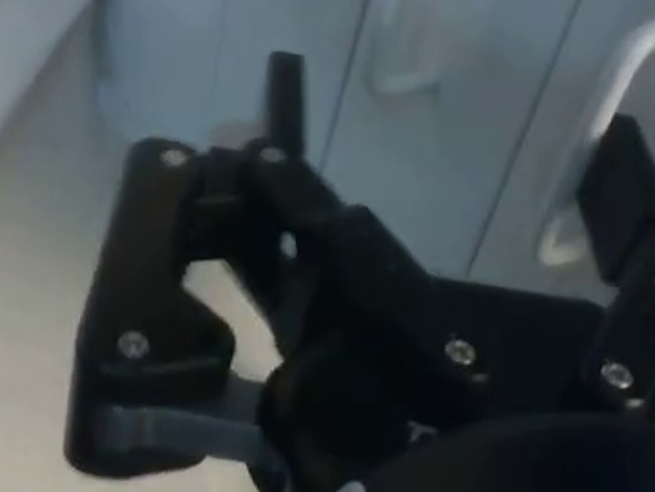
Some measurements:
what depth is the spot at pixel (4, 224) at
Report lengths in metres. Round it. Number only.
0.55
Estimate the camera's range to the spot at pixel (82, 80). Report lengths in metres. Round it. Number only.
0.52
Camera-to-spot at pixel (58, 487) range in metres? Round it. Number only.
0.72
